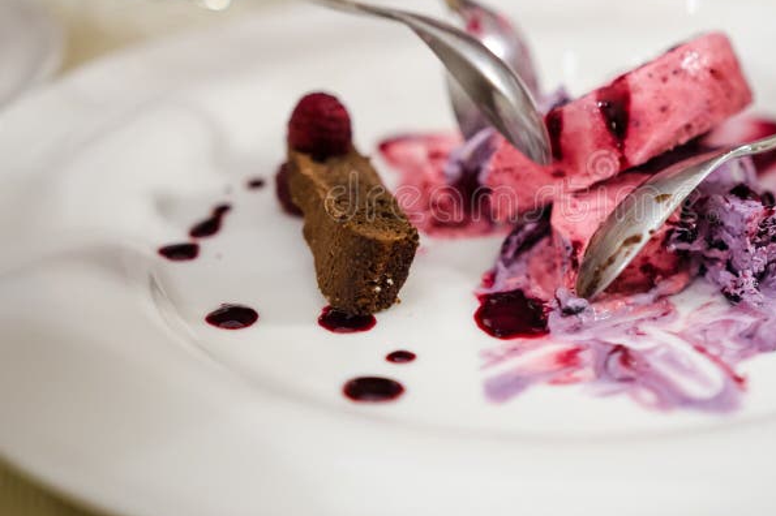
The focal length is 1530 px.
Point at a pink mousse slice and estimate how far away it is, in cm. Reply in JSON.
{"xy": [625, 124], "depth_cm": 38.1}
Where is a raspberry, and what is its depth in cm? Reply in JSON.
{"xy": [320, 127], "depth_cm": 39.9}
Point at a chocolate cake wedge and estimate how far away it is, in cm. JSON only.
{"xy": [347, 219], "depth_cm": 36.4}
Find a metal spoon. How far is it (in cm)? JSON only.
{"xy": [442, 42], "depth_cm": 38.6}
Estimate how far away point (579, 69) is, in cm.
47.7
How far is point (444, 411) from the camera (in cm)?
33.0
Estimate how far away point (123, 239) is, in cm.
38.0
